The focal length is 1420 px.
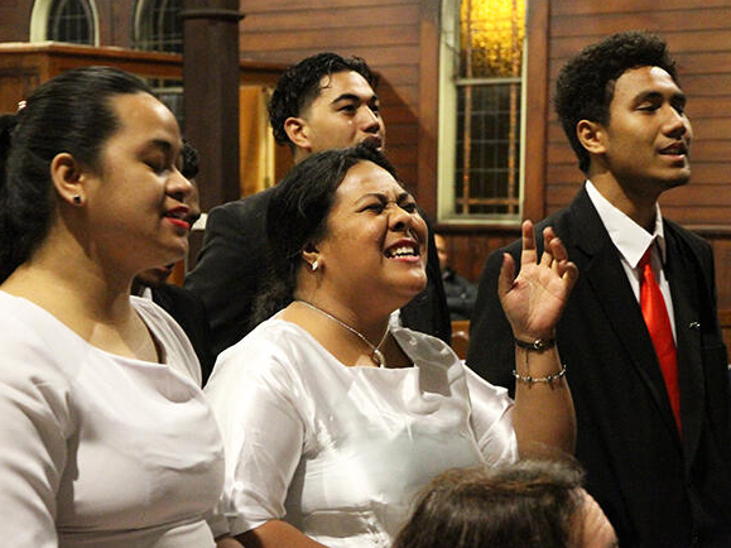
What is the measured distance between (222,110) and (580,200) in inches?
175

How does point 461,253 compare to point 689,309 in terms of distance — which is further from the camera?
point 461,253

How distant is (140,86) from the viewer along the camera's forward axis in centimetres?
171

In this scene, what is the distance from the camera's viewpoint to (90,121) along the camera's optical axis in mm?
1636

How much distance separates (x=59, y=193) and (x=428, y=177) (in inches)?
358

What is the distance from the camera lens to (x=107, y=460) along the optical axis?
1555mm

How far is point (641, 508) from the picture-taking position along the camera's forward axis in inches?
99.3

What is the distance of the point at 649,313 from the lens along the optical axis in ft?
8.69

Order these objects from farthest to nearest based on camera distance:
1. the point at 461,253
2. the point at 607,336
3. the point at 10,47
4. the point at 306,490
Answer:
1. the point at 461,253
2. the point at 10,47
3. the point at 607,336
4. the point at 306,490

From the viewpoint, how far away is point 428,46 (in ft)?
34.6

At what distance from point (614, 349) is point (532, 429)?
433 mm

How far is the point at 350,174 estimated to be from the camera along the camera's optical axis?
7.14 ft

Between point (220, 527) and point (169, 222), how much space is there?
43cm

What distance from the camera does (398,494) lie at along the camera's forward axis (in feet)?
6.41

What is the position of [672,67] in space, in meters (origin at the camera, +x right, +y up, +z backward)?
(0.61, 0.41, -2.81)

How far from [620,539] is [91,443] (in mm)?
1272

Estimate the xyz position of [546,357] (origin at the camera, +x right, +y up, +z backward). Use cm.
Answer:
(28, -13, -223)

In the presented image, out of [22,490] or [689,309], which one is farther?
[689,309]

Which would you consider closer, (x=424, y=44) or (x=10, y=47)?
(x=10, y=47)

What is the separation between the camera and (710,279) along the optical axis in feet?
9.22

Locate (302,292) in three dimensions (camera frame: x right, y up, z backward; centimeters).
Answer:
(-10, -3, -218)

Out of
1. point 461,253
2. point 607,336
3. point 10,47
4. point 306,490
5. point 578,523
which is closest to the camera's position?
point 578,523

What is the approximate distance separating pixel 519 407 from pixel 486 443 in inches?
3.2
